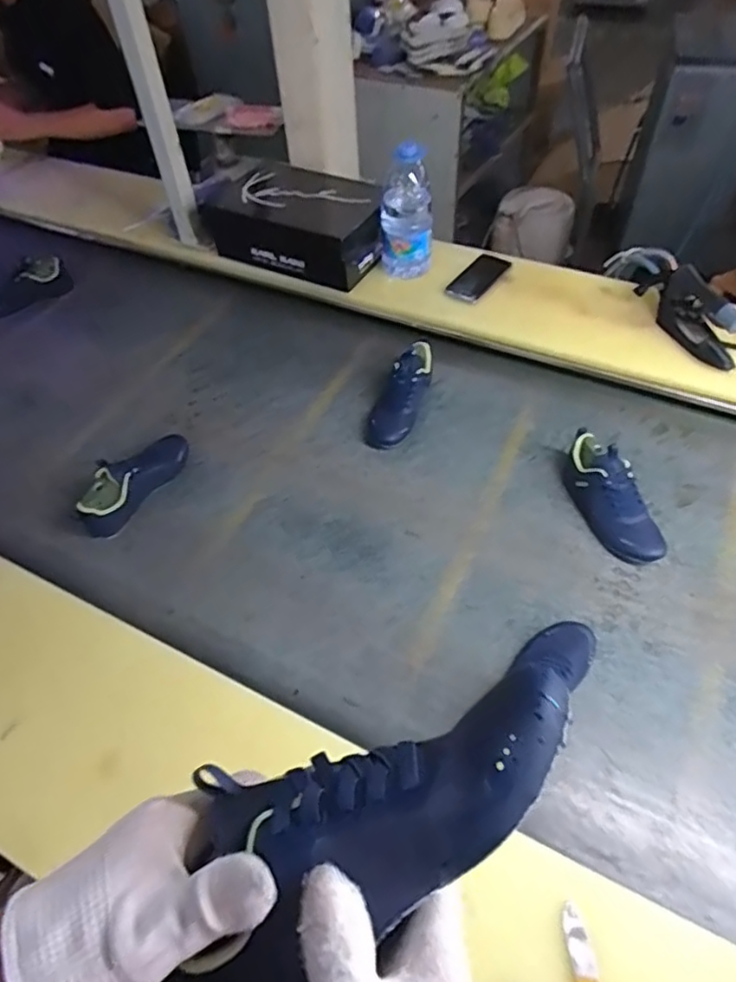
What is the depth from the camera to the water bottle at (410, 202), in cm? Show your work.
Opposite edges: (406, 140), (406, 279)
Actual span across the view ≈ 28.0 cm
Apparent span = 279 - 140 = 139 px
Focal length ≈ 610 px
Distance from the camera = focal length * actual span / apparent span = 610 * 28.0 / 139 = 122.9 cm
